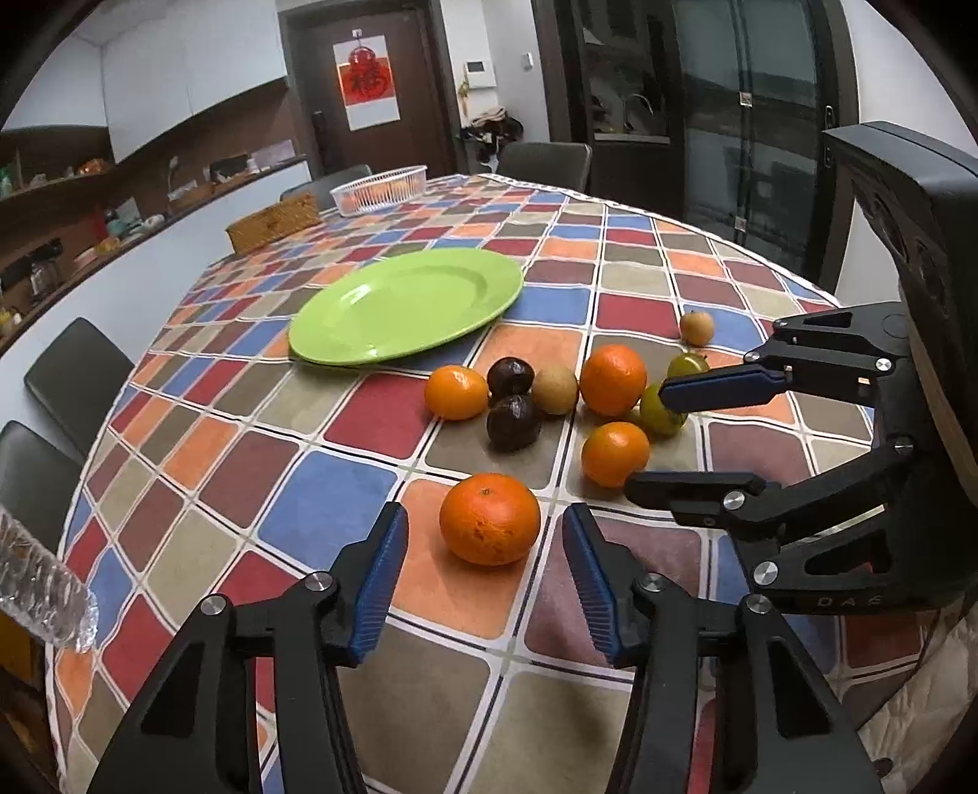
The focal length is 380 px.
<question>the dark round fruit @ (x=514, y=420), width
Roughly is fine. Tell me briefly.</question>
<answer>I'd put it at 0.03 metres.</answer>
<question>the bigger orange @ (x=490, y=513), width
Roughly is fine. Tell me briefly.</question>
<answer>I'd put it at 0.04 metres.</answer>
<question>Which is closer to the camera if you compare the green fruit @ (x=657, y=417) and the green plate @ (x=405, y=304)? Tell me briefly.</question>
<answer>The green fruit, by the look of it.</answer>
